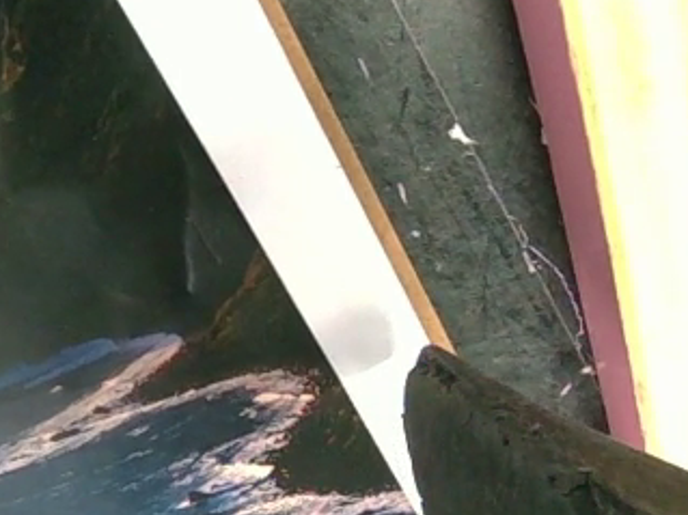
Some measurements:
please estimate depth for the spot at pixel (132, 214)
I need it in millimeters.
Answer:
139mm
please estimate depth for the spot at pixel (622, 378)
I need it in millimeters.
Answer:
178mm
please estimate depth for the spot at pixel (318, 485)
I need it in millimeters.
Answer:
181mm
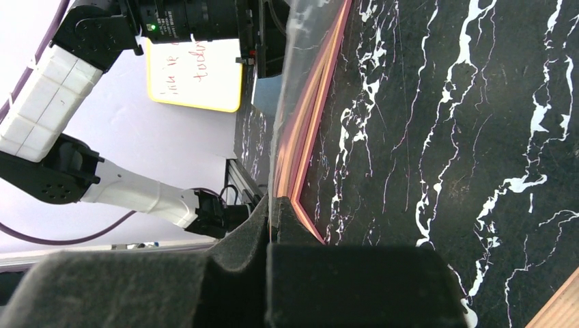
please estimate depth for the spot at pixel (130, 115)
I need it in millimeters.
Answer:
813mm
please estimate depth for the spot at pixel (1, 160)
I need it in millimeters.
Answer:
378mm
please estimate depth for the spot at pixel (136, 82)
I need it in millimeters.
Answer:
792mm
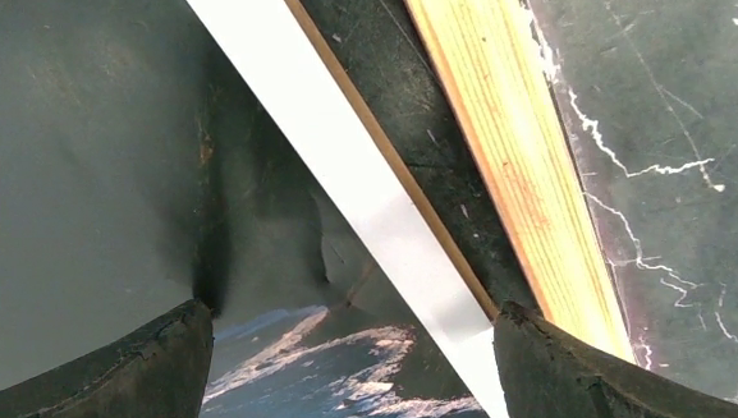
please estimate depth for the spot at pixel (7, 63)
I need it in millimeters.
Answer:
112mm
please estimate depth for the spot at pixel (454, 202)
I need it in millimeters.
Answer:
140mm
please estimate depth for the spot at pixel (262, 97)
I need it in millimeters.
Answer:
120mm
